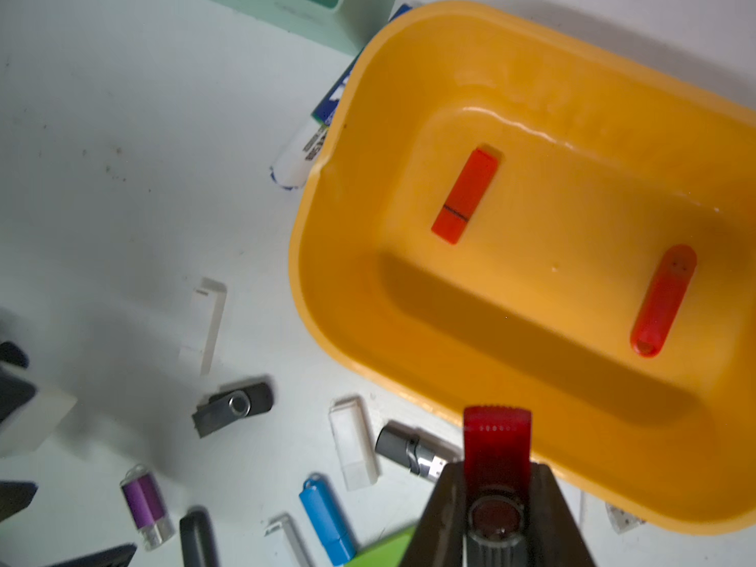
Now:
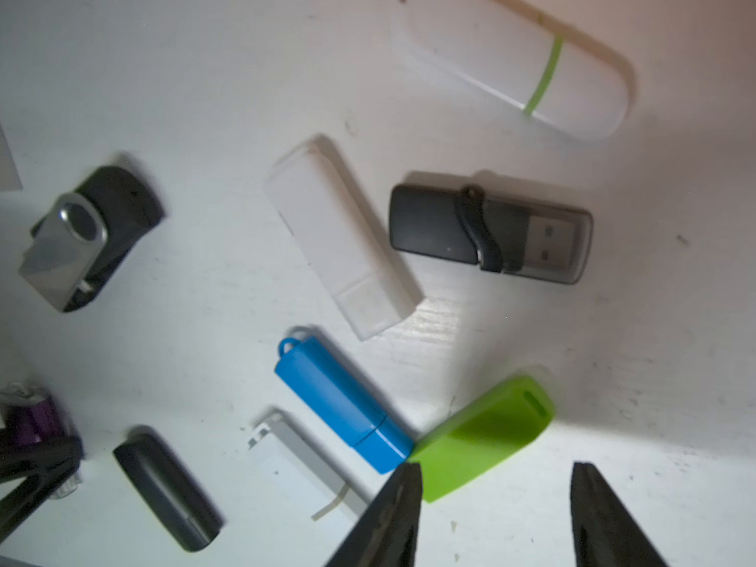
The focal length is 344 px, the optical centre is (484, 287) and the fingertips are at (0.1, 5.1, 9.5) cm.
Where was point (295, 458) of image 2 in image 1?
[289, 547]
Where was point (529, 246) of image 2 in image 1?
[431, 468]
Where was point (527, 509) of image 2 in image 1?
out of view
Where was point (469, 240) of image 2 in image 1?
[408, 458]
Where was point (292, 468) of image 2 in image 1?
[286, 552]
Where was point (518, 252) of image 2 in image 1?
[426, 469]
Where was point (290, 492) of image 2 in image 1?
out of view
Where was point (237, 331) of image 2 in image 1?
[284, 467]
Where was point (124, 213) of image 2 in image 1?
[260, 404]
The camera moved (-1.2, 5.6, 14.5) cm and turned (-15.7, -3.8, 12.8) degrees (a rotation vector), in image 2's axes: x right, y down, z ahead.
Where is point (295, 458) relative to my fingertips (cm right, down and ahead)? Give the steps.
Same point in image 1: (289, 547)
Lens distortion: small, but non-square pixels can throw off triangulation
Estimated depth ≈ 12.3 cm
Right of the camera ≈ -6.8 cm
Down from the camera ≈ 5.7 cm
From the fingertips = (right, down, depth) − fingertips = (-6.8, 5.7, 12.3) − (0.1, 5.1, 9.5) = (-6.9, 0.6, 2.8) cm
Between the fingers? no
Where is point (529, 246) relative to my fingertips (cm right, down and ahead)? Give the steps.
Same point in image 1: (431, 468)
Lens distortion: small, but non-square pixels can throw off triangulation
Estimated depth ≈ 9.0 cm
Right of the camera = (x − centre x) × depth / focal length = (529 − 484) × 9.0 / 344 = 1.2 cm
Down from the camera = (y − centre y) × depth / focal length = (246 − 287) × 9.0 / 344 = -1.1 cm
From the fingertips = (right, down, depth) − fingertips = (1.2, -1.1, 9.0) − (0.1, 5.1, 9.5) = (1.1, -6.2, -0.5) cm
Between the fingers? no
